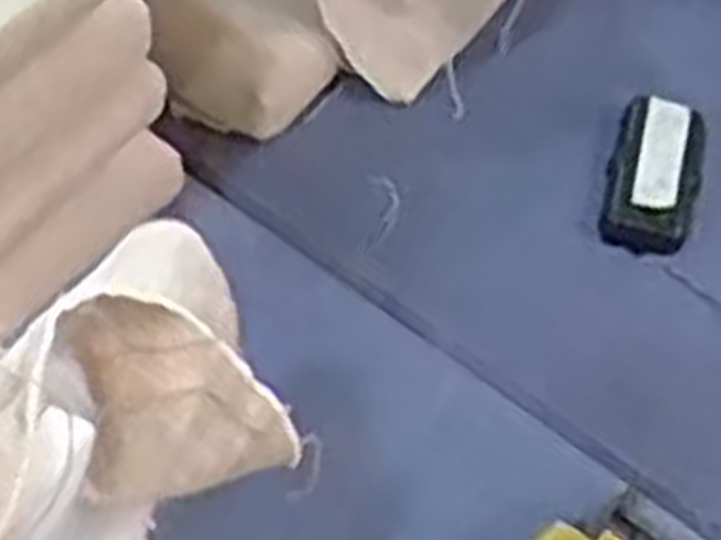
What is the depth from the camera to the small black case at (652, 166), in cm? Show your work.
Edge pixels: (670, 99), (636, 254)
Real size across the view ≈ 9.5 cm
Size in pixels = √((670 - 636)² + (254 - 99)²) = 159 px
Focal length ≈ 1470 px
Depth = focal length · real size / size in pixels = 1470 · 9.5 / 159 = 87.8 cm
